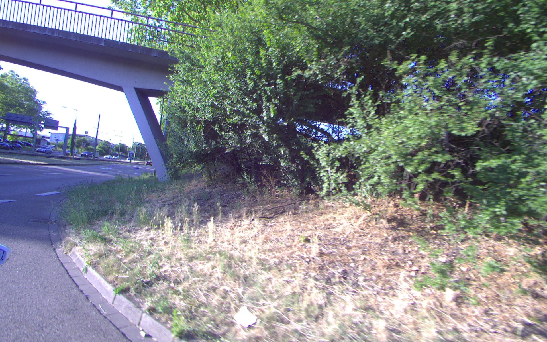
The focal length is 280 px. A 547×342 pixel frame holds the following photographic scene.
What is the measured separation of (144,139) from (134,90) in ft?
7.24

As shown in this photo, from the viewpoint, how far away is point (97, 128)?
49.3m

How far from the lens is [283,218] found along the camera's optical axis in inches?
218

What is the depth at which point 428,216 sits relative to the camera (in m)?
4.89

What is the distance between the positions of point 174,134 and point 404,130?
27.6ft

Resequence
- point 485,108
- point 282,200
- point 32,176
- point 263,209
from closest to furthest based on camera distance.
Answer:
point 485,108 < point 263,209 < point 282,200 < point 32,176

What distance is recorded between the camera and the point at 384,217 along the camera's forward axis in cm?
498

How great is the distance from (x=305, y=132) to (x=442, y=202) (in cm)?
289

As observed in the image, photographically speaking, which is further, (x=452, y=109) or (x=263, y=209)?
(x=263, y=209)

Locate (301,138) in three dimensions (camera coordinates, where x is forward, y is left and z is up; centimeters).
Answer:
(648, -63, 89)

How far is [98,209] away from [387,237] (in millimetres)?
6298

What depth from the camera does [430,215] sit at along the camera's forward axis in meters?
4.45

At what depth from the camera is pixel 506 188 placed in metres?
3.28

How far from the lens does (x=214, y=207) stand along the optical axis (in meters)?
6.79

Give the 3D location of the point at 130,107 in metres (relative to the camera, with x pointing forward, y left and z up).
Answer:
(12.61, 6.47, 3.05)

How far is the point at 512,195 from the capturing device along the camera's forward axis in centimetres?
313

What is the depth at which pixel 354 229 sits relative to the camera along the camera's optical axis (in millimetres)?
4850

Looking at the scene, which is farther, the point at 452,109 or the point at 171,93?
the point at 171,93

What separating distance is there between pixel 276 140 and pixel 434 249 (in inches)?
131

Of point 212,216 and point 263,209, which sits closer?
point 263,209

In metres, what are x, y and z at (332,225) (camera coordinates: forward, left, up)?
(5.09, -1.05, -0.81)

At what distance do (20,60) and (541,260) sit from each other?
18.5m

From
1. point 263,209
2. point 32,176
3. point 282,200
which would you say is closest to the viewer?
point 263,209
